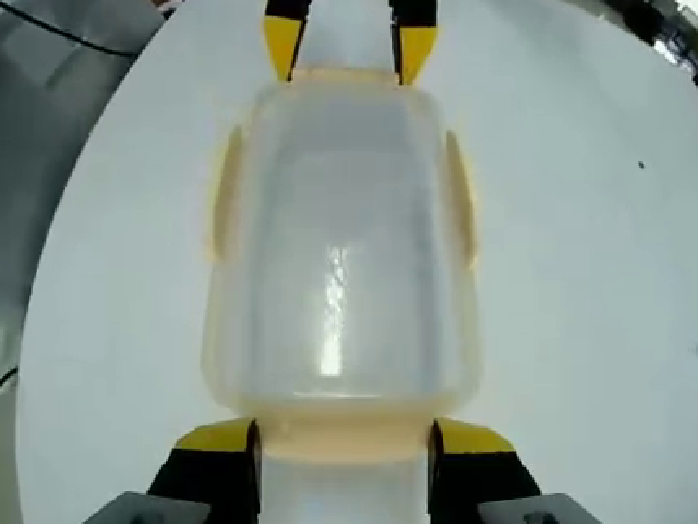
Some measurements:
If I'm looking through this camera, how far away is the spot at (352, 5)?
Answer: 35 cm
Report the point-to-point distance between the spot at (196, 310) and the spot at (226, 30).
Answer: 33 cm
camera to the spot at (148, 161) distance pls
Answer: 24 cm
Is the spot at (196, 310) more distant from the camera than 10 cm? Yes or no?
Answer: Yes
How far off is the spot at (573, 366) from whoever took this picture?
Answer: 19 cm
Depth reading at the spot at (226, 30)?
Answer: 32 cm
